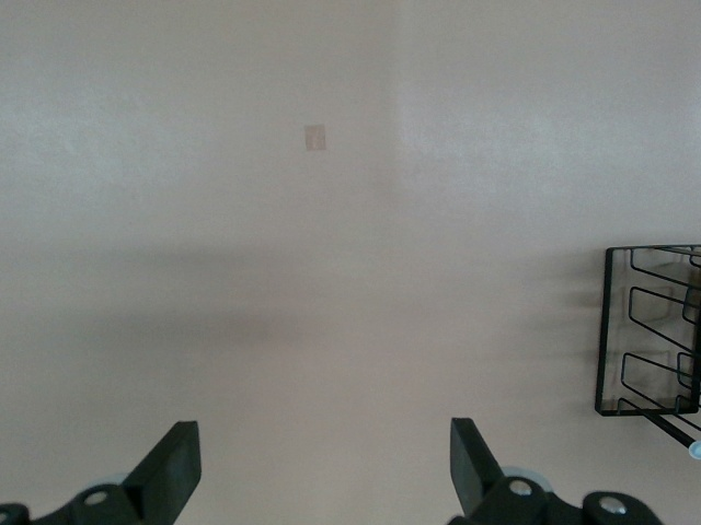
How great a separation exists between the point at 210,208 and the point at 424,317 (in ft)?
0.984

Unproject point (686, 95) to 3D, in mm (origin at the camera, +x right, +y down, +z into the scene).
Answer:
(396, -205, 502)

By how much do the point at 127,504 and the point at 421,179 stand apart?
46.6 cm

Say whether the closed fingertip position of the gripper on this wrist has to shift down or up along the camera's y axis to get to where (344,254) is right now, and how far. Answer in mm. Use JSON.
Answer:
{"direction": "up", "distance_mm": 78}

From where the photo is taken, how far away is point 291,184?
1.692ft

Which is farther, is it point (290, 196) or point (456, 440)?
point (290, 196)

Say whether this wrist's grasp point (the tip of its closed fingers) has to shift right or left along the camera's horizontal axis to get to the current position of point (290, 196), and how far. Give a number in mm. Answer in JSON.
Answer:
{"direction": "left", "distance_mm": 67}

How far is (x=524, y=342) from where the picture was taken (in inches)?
21.67

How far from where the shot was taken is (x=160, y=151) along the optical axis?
508 millimetres

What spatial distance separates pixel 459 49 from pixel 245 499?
64.4 centimetres

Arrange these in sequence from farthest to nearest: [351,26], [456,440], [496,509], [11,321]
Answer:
[11,321] → [351,26] → [456,440] → [496,509]

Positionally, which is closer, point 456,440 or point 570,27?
point 456,440

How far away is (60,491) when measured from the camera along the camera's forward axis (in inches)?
22.84

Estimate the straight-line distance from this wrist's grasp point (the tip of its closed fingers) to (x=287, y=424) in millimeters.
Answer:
436

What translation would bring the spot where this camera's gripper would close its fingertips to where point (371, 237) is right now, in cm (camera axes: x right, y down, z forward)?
(3.3, -9.9, 36.3)

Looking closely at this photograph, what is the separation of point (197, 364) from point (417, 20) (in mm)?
502

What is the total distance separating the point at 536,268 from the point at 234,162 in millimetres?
396

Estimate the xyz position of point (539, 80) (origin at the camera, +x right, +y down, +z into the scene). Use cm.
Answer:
(21.9, -22.1, 49.8)

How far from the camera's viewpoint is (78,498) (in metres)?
0.104

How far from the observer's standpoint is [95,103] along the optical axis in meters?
0.499

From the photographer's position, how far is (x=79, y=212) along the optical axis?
20.46 inches

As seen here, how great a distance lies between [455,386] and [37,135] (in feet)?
1.985

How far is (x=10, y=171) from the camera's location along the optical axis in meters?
0.511

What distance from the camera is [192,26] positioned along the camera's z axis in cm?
48.6

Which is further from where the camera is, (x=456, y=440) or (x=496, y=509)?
(x=456, y=440)

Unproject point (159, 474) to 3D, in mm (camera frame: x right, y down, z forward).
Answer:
(-55, 58, 118)

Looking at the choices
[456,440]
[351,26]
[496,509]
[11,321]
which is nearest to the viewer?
[496,509]
